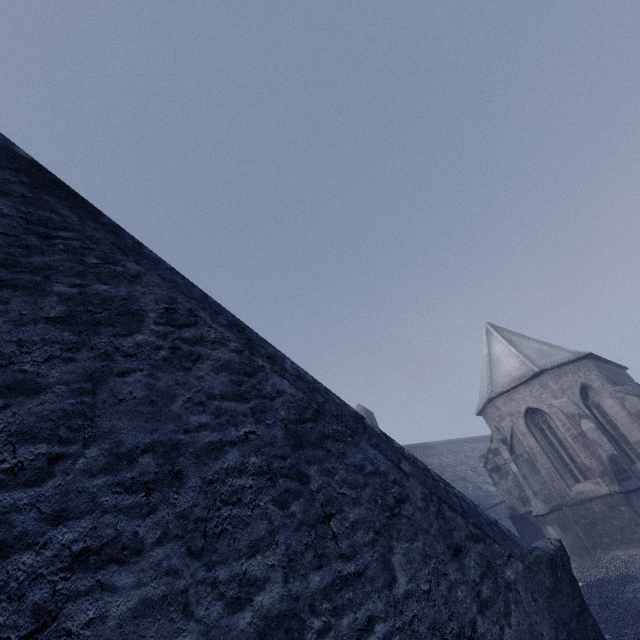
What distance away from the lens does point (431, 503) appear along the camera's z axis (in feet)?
8.05

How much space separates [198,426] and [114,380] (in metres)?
0.53

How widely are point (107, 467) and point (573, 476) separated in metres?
19.1

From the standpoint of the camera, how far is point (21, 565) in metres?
1.21

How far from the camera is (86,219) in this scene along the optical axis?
238cm

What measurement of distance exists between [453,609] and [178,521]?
181 centimetres

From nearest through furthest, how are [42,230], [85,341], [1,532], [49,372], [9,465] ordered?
[1,532] → [9,465] → [49,372] → [85,341] → [42,230]

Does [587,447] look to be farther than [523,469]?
No

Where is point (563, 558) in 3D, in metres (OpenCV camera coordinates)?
(2.20, 2.15, 2.89)

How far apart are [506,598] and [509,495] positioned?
61.6ft

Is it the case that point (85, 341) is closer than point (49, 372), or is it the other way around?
point (49, 372)

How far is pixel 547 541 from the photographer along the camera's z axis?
9.95ft

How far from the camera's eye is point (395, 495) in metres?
2.32

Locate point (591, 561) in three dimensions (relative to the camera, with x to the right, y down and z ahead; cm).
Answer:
(1100, 979, 1297)

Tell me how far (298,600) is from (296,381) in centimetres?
129

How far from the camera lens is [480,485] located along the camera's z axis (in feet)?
78.5

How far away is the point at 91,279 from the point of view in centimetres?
210

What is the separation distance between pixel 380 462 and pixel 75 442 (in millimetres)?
1931

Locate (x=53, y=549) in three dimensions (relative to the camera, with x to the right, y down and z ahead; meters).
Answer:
(-1.06, 0.91, 1.27)

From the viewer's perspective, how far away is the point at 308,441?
7.26 ft

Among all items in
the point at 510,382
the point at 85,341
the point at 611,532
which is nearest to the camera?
the point at 85,341

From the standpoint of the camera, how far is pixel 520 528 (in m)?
16.3

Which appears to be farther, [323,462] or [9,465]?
[323,462]
